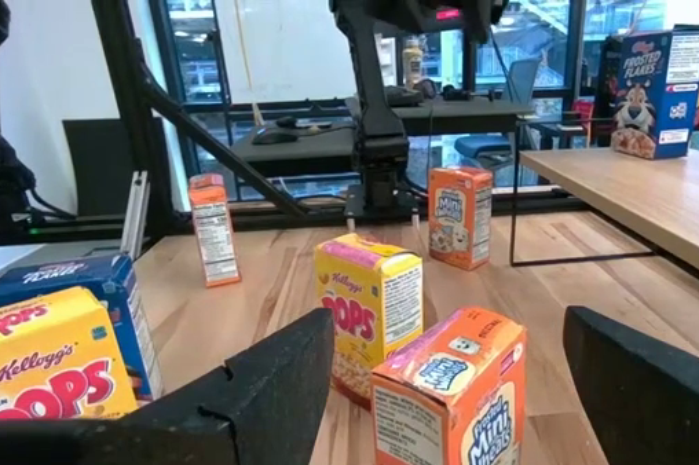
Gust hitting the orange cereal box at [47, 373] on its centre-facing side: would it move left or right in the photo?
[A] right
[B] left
B
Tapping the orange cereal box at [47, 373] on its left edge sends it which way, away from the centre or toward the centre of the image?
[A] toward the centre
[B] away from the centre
A
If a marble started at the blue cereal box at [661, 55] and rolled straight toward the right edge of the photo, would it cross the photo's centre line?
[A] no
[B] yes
A
